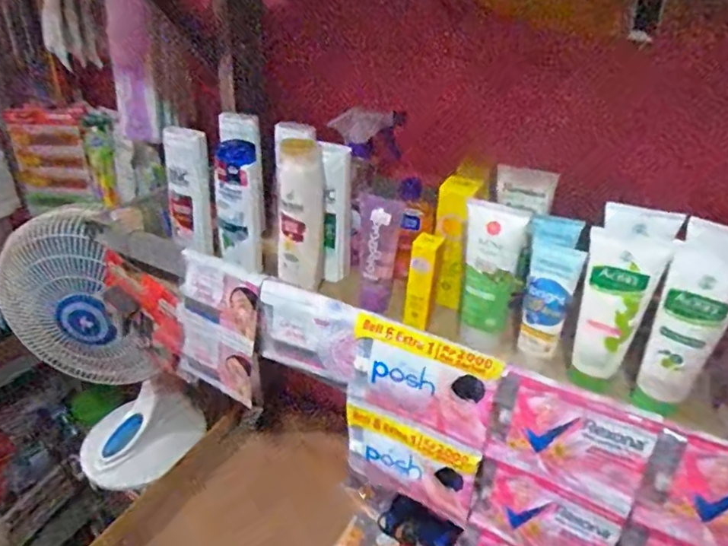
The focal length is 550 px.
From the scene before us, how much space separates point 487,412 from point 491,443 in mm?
29

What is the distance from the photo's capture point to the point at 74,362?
3.156 ft

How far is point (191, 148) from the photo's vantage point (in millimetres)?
634

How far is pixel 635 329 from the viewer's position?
1.598 ft

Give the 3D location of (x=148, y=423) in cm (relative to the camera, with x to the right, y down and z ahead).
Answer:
(-47.0, 32.8, 116.2)

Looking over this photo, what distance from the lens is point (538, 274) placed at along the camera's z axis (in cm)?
51.7

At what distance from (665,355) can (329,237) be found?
1.160 feet

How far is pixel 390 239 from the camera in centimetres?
61.1

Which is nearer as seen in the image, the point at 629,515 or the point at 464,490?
the point at 629,515

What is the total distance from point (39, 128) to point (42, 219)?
247 mm

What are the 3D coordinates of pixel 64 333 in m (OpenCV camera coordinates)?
(-0.526, 0.106, 0.921)

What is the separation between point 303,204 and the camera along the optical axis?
59.4 cm

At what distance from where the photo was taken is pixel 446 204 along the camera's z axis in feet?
1.944

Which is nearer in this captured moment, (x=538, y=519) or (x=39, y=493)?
(x=538, y=519)

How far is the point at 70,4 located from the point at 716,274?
0.858 meters

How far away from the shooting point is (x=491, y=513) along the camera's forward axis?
489 millimetres

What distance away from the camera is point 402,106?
641 millimetres

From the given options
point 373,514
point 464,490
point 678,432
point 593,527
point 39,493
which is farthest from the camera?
point 39,493

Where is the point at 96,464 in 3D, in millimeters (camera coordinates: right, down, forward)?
(-567, 406, 1121)

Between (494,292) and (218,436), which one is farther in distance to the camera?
(218,436)

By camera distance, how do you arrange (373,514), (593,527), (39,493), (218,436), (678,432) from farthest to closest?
(39,493)
(218,436)
(373,514)
(593,527)
(678,432)

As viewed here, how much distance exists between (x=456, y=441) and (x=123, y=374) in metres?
0.714

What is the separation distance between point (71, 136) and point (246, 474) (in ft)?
2.310
